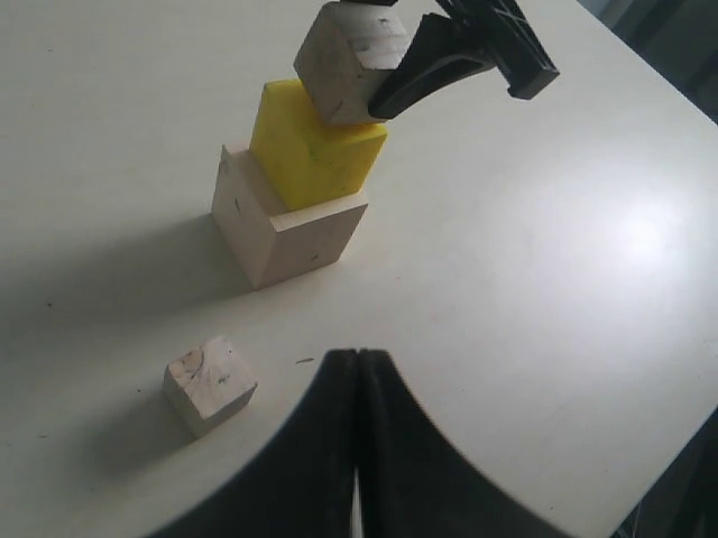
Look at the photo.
What depth would a depth sensor at the camera report for point (150, 194)? Report lengths in centimetres. -> around 43.7cm
How far from the camera would you say point (429, 46) is? Report lengths in centimetres. -> around 29.6cm
Judge whether point (330, 513) lies more than 9cm away from the camera. -> nope
